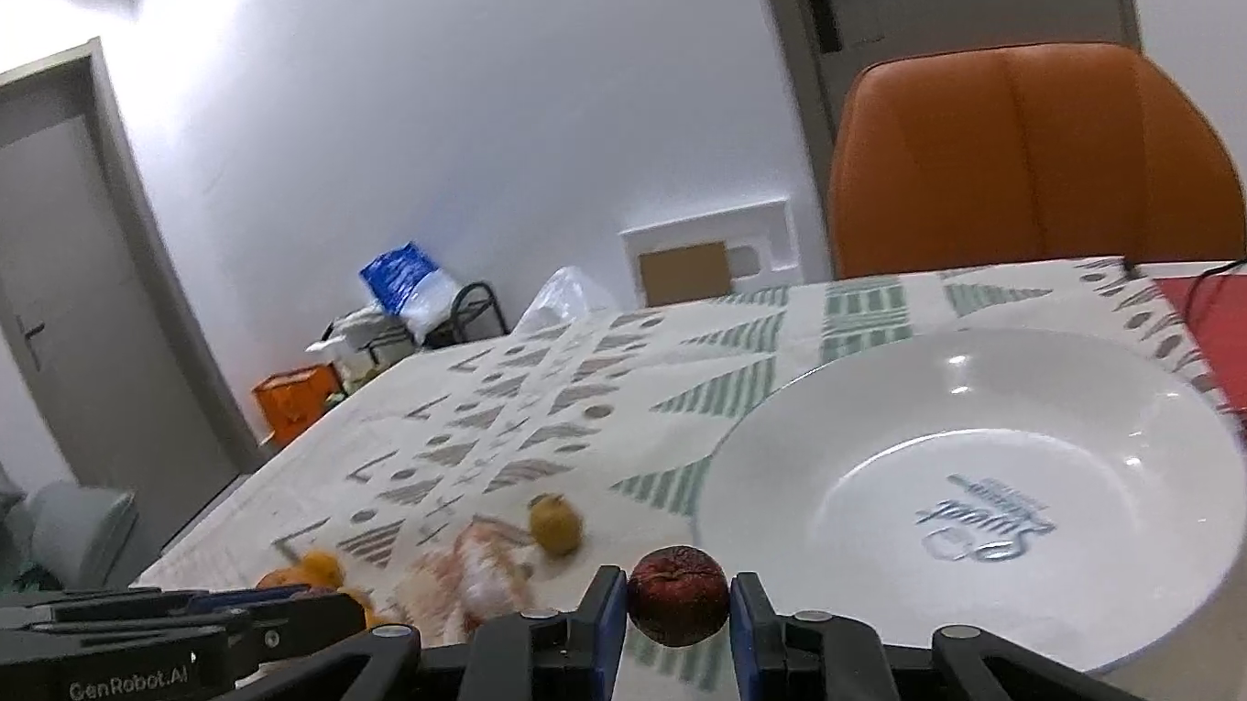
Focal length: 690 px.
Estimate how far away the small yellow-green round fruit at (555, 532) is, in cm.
31.2
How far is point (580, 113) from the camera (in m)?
1.612
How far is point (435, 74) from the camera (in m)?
1.631
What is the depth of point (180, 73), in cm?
179.0
